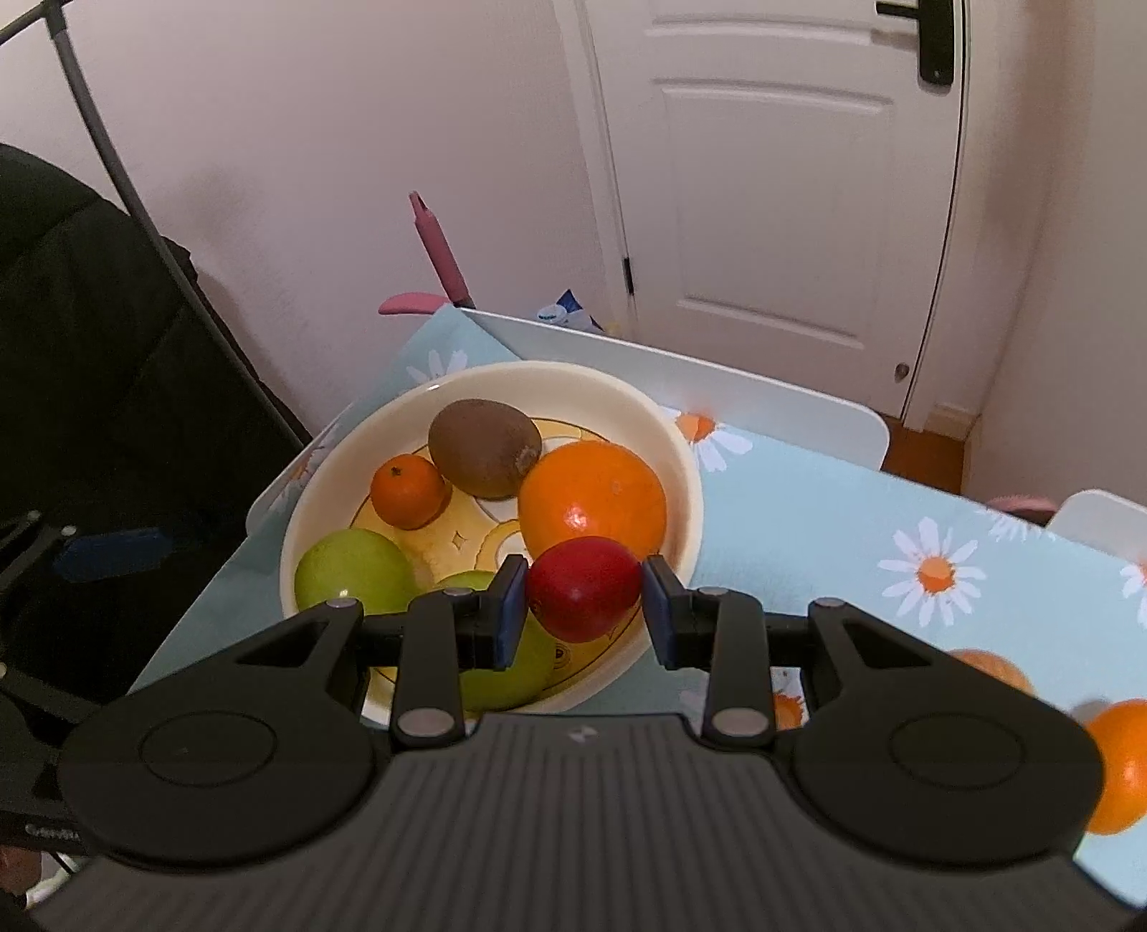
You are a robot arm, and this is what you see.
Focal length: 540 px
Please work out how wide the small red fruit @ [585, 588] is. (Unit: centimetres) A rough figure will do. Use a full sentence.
For the small red fruit @ [585, 588], the width is 3 cm.

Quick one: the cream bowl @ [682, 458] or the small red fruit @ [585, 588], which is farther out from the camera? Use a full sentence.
Between the small red fruit @ [585, 588] and the cream bowl @ [682, 458], the one lying at greater depth is the cream bowl.

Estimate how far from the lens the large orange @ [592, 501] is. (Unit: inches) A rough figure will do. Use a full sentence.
Relative to the camera, the large orange @ [592, 501] sits at a depth of 8 in.

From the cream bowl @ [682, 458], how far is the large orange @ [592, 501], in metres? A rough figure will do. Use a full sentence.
A string stretched from the cream bowl @ [682, 458] to the large orange @ [592, 501] would measure 0.05 m.

